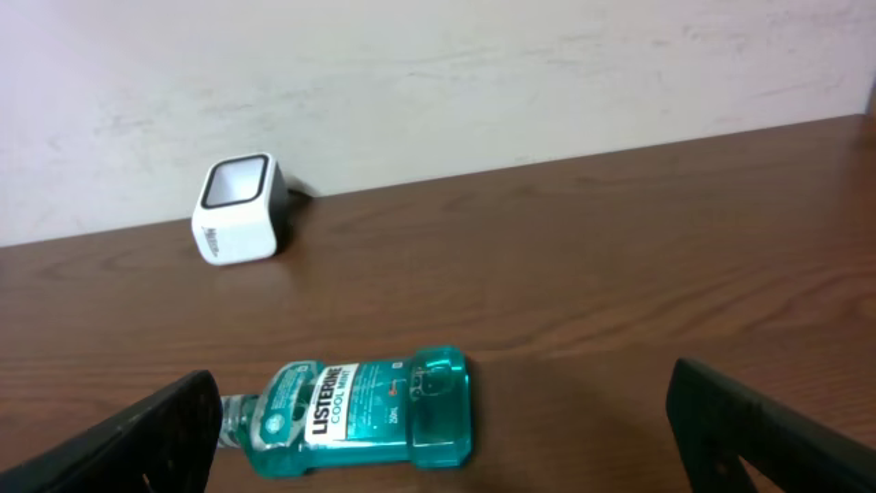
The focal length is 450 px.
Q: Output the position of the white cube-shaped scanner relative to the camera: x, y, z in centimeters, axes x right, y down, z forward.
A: -20.4, -3.6, 47.0
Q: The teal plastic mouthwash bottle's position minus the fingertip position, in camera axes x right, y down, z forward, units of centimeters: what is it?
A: -3.3, 6.0, 15.6
